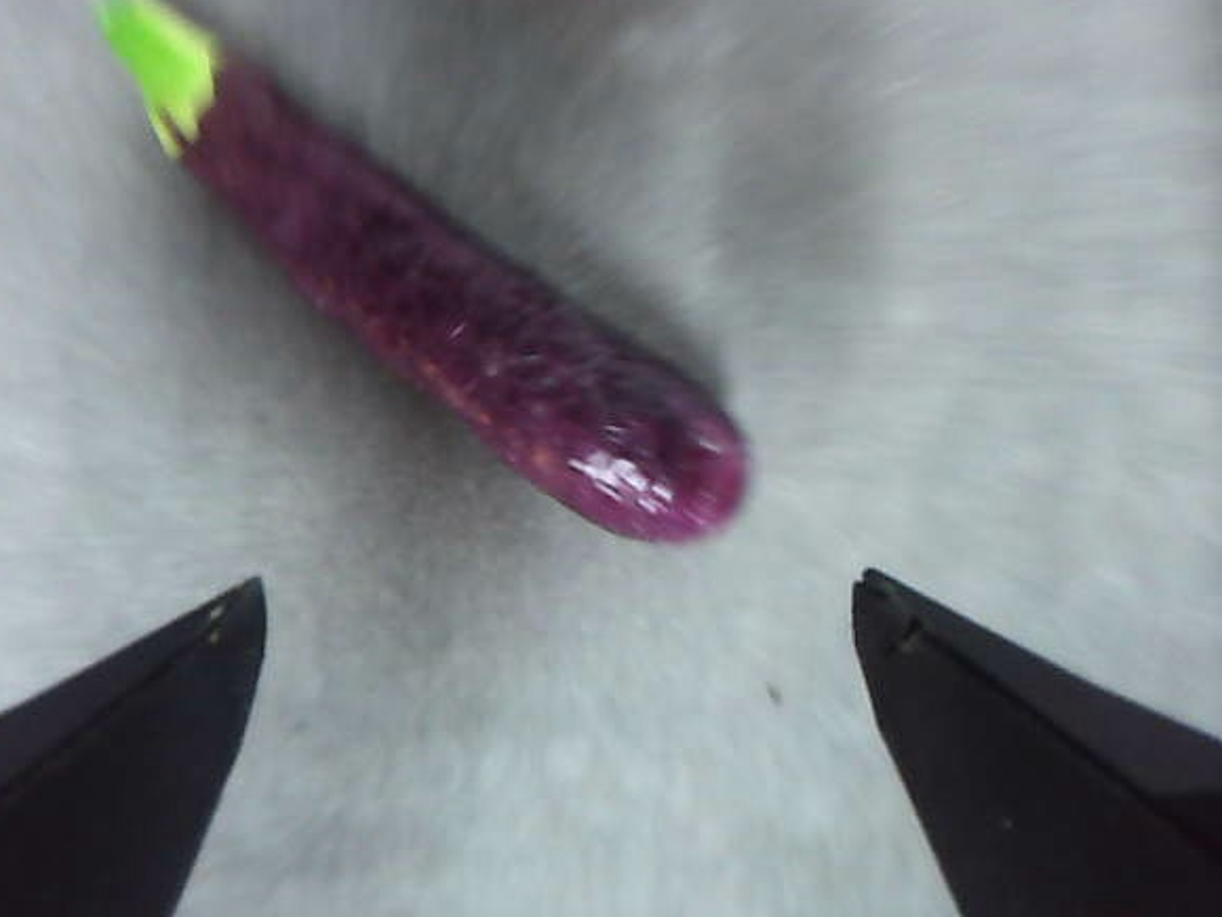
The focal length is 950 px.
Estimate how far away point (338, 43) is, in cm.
24.1
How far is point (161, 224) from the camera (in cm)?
23.5
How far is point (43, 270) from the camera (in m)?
0.231
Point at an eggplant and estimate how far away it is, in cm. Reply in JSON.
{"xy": [466, 338], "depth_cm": 21.5}
